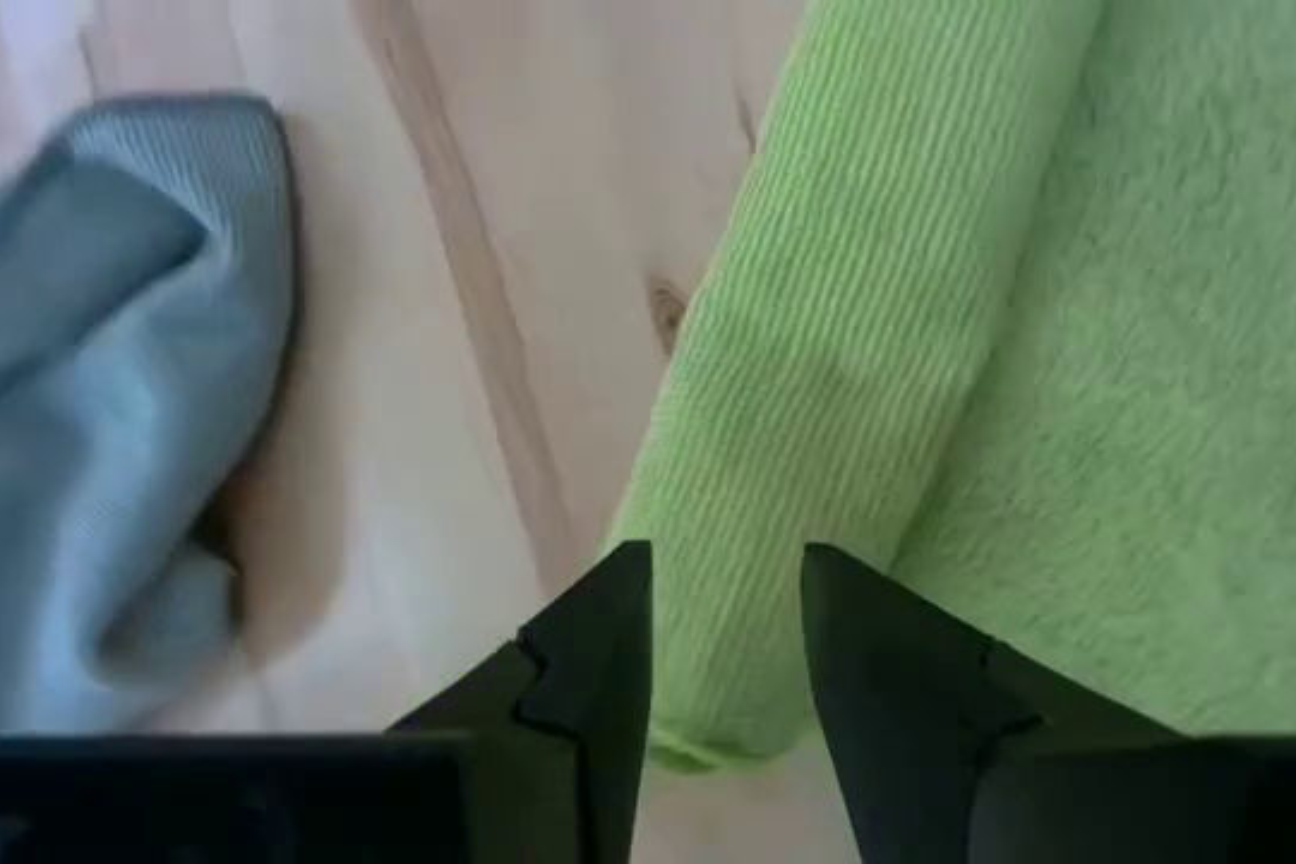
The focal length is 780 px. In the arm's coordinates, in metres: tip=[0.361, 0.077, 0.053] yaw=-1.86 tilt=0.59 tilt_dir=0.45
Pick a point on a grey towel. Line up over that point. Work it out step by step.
Grey towel: at (87, 301)
Spot straight below the gripper: (754, 567)
Error right in the picture ~ -0.160 m
Error up in the picture ~ 0.057 m
Picture right, in the arm's axes = (cos(yaw), sin(yaw)) = (cos(-1.86), sin(-1.86)) = (-0.285, -0.958)
Picture up, in the arm's axes = (-sin(yaw), cos(yaw)) = (0.958, -0.285)
Move = error right * picture right + error up * picture up = -0.160 * (-0.285, -0.958) + 0.057 * (0.958, -0.285) = (0.100, 0.137) m
Goal = tip + move = (0.361, 0.077) + (0.100, 0.137) = (0.461, 0.214) m
Distance to move = sqrt(0.100**2 + 0.137**2) = 0.170 m
Lined up before moving (within 0.02 m)? 0.170 >= 0.02, so no
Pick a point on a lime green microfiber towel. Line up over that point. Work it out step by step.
Lime green microfiber towel: at (1042, 380)
Spot straight below the gripper: (754, 567)
Error right in the picture ~ 0.042 m
Error up in the picture ~ 0.030 m
Picture right, in the arm's axes = (cos(yaw), sin(yaw)) = (cos(-1.86), sin(-1.86)) = (-0.285, -0.958)
Picture up, in the arm's axes = (-sin(yaw), cos(yaw)) = (0.958, -0.285)
Move = error right * picture right + error up * picture up = 0.042 * (-0.285, -0.958) + 0.030 * (0.958, -0.285) = (0.017, -0.049) m
Goal = tip + move = (0.361, 0.077) + (0.017, -0.049) = (0.378, 0.028) m
Distance to move = sqrt(0.017**2 + (-0.049)**2) = 0.052 m
Lined up before moving (within 0.02 m)? 0.052 >= 0.02, so no
